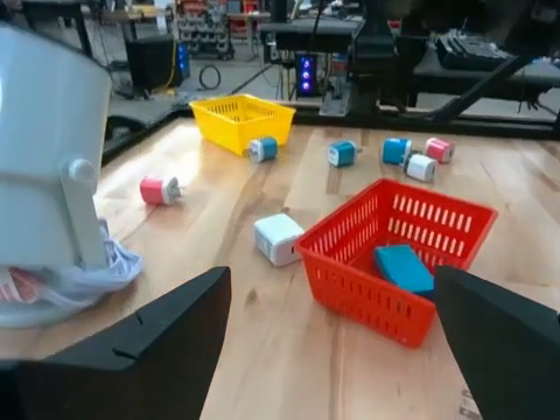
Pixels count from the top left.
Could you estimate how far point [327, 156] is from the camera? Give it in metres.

0.580 metres

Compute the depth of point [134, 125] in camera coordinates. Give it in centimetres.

64.1 centimetres

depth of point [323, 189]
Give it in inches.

19.0 inches

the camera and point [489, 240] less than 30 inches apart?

Yes

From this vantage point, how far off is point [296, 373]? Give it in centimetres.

24.8 centimetres

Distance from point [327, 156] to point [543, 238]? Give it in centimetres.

30.7 centimetres

